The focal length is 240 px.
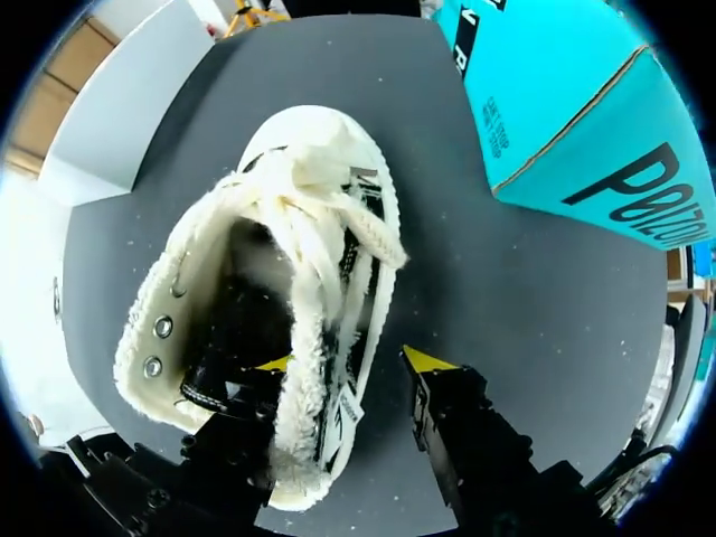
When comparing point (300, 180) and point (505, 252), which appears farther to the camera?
point (505, 252)

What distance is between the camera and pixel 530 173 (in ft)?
0.33

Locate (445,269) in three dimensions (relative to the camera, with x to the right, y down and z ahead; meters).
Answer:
(0.057, 0.003, 0.143)

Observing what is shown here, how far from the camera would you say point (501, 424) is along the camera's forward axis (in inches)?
2.10

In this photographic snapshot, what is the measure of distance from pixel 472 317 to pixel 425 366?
6.5 centimetres

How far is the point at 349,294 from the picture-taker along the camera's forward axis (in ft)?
0.30

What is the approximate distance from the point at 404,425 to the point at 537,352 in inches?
4.43

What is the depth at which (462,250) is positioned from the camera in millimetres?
144

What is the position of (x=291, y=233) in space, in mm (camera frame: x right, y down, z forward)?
(-20, -10, 70)

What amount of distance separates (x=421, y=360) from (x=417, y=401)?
2.0 cm

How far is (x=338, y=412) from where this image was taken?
3.46 inches

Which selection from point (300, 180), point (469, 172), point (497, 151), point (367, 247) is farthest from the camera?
point (469, 172)

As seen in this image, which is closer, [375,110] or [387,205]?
[387,205]

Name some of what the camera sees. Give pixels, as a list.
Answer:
- teal shoebox (571, 124)
- shoe (225, 257)

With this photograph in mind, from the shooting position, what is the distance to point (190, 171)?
0.554 feet

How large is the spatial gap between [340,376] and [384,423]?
83mm

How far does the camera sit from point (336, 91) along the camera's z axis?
166 millimetres

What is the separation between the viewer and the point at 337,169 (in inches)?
3.46
